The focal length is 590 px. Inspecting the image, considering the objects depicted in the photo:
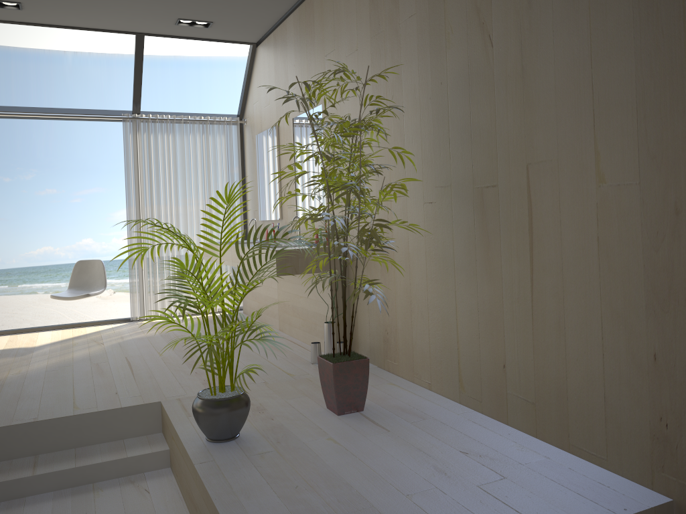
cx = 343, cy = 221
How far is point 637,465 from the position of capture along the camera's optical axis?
207 centimetres

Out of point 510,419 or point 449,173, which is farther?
point 449,173

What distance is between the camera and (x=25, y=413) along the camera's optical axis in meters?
3.14

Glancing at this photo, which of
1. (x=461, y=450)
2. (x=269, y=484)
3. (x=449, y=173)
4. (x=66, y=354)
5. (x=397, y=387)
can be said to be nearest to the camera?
(x=269, y=484)

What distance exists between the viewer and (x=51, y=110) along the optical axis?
5.76 m

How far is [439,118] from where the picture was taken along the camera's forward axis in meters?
3.09

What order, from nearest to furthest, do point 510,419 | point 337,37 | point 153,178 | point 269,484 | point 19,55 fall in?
1. point 269,484
2. point 510,419
3. point 337,37
4. point 153,178
5. point 19,55

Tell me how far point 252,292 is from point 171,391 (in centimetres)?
251

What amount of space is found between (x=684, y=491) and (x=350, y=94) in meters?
2.95

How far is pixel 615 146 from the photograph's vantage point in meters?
2.10

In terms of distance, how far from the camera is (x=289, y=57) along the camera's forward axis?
5.12 meters

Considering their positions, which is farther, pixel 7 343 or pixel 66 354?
pixel 7 343

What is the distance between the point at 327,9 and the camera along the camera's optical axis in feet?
14.2

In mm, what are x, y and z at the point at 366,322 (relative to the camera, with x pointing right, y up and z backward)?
(159, -677, -3955)

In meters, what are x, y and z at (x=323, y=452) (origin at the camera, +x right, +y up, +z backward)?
(-0.08, -0.96, -2.46)

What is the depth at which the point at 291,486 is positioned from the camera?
2.16 meters

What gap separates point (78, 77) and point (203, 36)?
11.2 meters

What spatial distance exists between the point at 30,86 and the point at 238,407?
1487 cm

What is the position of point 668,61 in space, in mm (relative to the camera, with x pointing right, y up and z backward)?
(1047, 514, -1910)

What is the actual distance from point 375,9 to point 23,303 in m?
14.1

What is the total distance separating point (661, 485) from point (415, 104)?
6.98 feet

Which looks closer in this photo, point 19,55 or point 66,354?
point 66,354

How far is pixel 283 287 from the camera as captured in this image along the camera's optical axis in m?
5.09
